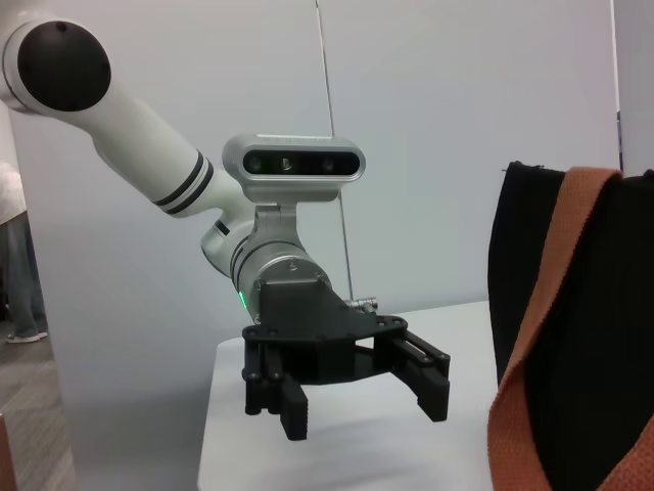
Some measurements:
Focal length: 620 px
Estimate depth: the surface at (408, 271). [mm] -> Approximately 845 millimetres
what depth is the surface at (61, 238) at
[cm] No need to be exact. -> Approximately 76 centimetres
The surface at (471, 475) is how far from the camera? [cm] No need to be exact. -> Approximately 44 centimetres
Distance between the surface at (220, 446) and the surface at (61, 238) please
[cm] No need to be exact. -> Approximately 39 centimetres
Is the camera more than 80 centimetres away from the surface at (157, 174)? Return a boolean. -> False
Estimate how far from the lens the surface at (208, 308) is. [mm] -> Approximately 803 millimetres
